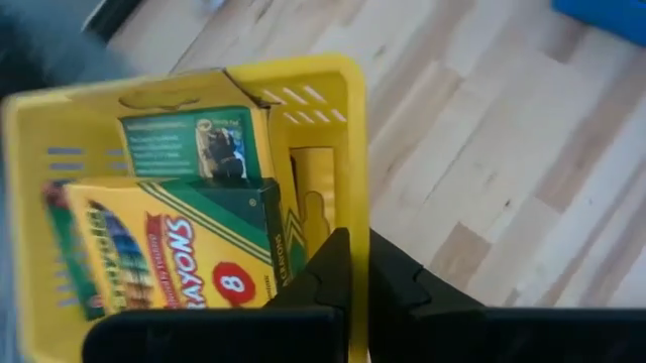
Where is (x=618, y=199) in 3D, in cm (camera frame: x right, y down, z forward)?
(33.7, 1.7, 37.1)

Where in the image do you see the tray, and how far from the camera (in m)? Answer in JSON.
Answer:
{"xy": [313, 111], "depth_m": 0.115}

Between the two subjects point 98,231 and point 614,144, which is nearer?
point 98,231

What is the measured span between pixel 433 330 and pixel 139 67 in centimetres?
48.2

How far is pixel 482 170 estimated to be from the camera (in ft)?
1.25

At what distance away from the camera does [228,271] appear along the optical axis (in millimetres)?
113

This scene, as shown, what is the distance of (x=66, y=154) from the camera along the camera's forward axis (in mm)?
138

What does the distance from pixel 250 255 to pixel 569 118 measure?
0.43m

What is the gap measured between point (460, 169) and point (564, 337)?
0.37 m

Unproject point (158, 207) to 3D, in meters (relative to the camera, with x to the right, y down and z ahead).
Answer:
(-0.059, 0.008, 0.116)

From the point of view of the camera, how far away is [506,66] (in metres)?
0.40

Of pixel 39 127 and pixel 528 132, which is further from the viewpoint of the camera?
pixel 528 132

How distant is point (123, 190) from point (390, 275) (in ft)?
0.34

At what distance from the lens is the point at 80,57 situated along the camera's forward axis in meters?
0.42

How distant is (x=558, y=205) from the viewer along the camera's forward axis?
37.3 centimetres

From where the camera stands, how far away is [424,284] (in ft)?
0.22

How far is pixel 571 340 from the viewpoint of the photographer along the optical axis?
3.6 cm

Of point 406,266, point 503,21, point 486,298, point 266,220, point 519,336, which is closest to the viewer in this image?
point 519,336
